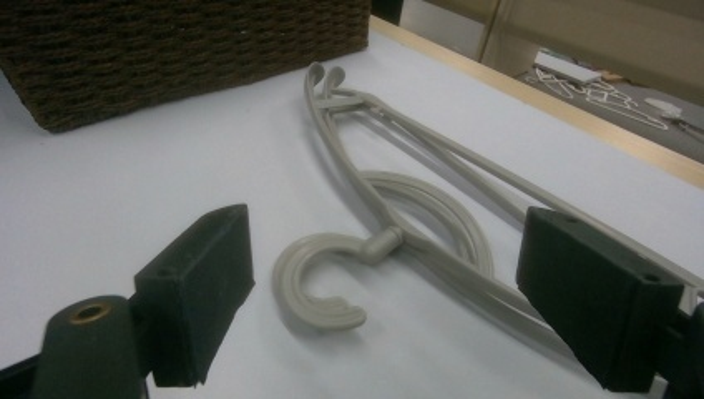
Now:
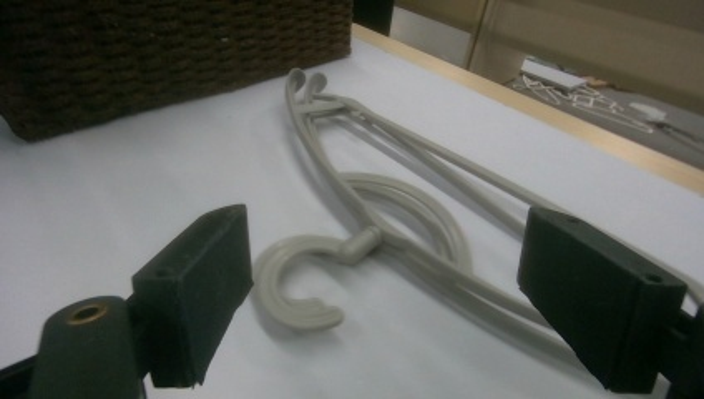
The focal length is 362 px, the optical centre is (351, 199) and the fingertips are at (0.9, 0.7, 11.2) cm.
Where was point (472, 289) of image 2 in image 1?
[490, 290]
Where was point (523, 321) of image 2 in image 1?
[539, 323]
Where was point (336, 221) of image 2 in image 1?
[357, 220]
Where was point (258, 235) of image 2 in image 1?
[279, 232]
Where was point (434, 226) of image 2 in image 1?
[455, 228]
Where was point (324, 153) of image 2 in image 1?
[344, 150]
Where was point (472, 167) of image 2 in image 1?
[490, 166]
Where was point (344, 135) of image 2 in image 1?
[363, 131]
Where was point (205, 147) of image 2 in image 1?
[224, 140]
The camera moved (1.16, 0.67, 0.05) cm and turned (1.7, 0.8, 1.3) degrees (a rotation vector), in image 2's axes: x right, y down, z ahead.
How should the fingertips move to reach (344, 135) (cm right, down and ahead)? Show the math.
In image 1: (363, 131)
Lens distortion: small
With the camera's turn undone = (363, 131) rotated by (-1.7, -0.8, -1.3) degrees = (356, 142)
Parallax in x = 356 - 344 = 12 px
Pixels from centre = 356 - 351 = 5 px
Depth = (focal length * move right - pixels from centre * move ahead) / parallax = (362 * 1.16 - 5 * 0.05) / 12 = (419.92 - 0.25) / 12 = 419.67 / 12 = 35.0 cm
Right of the camera = (x - centre x) * depth / focal length = (344 - 351) * 35.0 / 362 = -0.7 cm
Down from the camera = (y - centre y) * depth / focal length = (135 - 199) * 35.0 / 362 = -6.2 cm
Offset = (right, down, depth) - fingertips = (-0.7, -6.2, 35.0) - (0.9, 0.7, 11.2) = (-1.6, -6.9, 23.8) cm
Between the fingers? no
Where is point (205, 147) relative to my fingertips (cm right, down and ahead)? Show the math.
In image 1: (224, 140)
Lens distortion: small
With the camera's turn undone = (224, 140) rotated by (-1.7, -0.8, -1.3) degrees = (218, 154)
Parallax in x = 218 - 205 = 13 px
Pixels from centre = 218 - 351 = -133 px
Depth = (focal length * move right - pixels from centre * move ahead) / parallax = (362 * 1.16 - (-133) * 0.05) / 13 = (419.92 - (-6.65)) / 13 = 426.57 / 13 = 32.8 cm
Right of the camera = (x - centre x) * depth / focal length = (205 - 351) * 32.8 / 362 = -13.2 cm
Down from the camera = (y - centre y) * depth / focal length = (147 - 199) * 32.8 / 362 = -4.7 cm
Offset = (right, down, depth) - fingertips = (-13.2, -4.7, 32.8) - (0.9, 0.7, 11.2) = (-14.1, -5.4, 21.6) cm
Between the fingers? no
